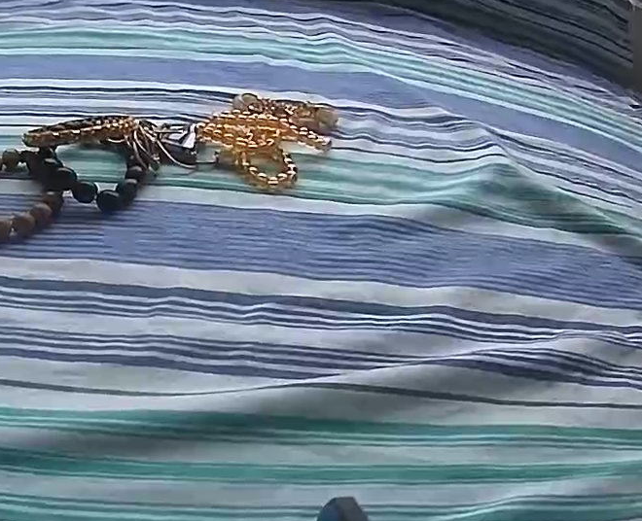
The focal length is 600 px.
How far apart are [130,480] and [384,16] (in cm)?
59.6

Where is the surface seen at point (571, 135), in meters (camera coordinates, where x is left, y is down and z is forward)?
(-0.240, -0.119, 0.518)

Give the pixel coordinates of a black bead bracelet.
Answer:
(98, 181)

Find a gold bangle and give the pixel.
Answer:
(84, 129)

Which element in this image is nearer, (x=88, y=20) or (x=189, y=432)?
(x=189, y=432)

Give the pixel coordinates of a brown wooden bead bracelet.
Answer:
(6, 205)

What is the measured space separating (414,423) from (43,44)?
0.43m

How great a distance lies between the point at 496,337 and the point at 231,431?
0.15 m

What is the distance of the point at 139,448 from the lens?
0.654 feet

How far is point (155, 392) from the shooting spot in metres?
0.22

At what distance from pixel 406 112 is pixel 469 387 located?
0.856 feet

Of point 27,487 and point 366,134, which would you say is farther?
point 366,134

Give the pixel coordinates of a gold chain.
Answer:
(264, 142)

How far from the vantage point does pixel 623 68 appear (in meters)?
0.74

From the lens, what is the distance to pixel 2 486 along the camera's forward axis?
17.4 centimetres

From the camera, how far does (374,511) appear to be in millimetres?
205

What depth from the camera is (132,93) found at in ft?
1.31

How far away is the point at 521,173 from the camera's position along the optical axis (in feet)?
1.32

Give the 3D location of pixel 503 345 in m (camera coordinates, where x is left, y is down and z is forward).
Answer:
(-0.093, 0.039, 0.289)

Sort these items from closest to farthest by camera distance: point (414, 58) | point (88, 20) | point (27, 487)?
1. point (27, 487)
2. point (88, 20)
3. point (414, 58)

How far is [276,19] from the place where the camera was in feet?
1.87
